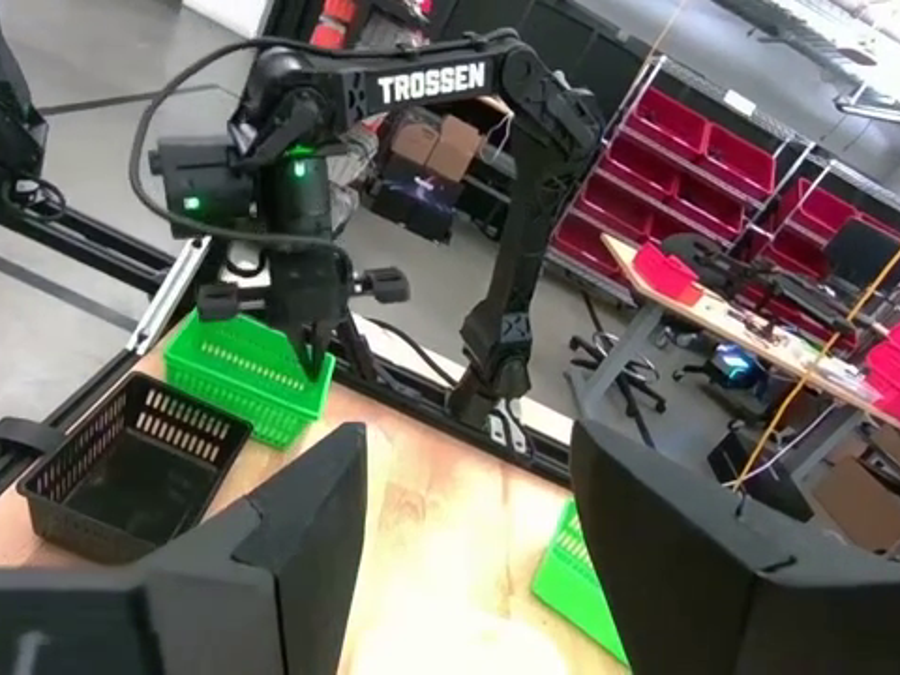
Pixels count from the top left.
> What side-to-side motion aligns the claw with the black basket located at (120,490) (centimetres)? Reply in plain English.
The lateral move that lines the hand up with the black basket located at (120,490) is 23.0 centimetres to the left.
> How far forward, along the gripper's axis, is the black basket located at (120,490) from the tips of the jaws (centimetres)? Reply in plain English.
The approach depth from the fingertips to the black basket located at (120,490) is about 29.6 centimetres.
